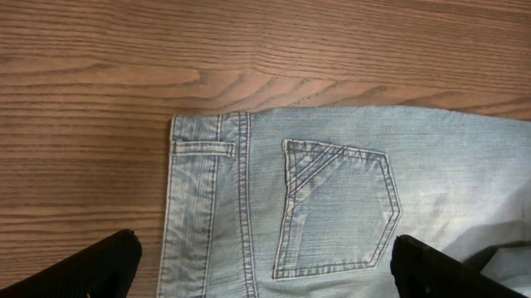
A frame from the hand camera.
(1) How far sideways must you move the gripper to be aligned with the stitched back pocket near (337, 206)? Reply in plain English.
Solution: The off-center distance of the stitched back pocket near (337, 206) from the gripper centerline is 7 cm right.
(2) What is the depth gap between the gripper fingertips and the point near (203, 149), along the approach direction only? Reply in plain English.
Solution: The approach-axis offset between the TCP and the point near (203, 149) is 15 cm.
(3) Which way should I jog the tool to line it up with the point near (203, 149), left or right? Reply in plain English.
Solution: To line up with the point near (203, 149), the gripper must shift left.
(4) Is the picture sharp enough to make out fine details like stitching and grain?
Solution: Yes, it's clear enough to see both the stitching and the wood grain.
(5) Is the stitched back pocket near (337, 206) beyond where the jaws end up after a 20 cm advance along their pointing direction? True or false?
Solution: false
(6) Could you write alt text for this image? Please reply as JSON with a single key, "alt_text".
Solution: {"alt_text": "Faded blue denim with a stitched pocket lying on a brown wood-grain surface, with two black gripper tips at the lower edge."}
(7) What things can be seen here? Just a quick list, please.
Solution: Blue denim with a pocket, a wood-grain surface, two black gripper tips
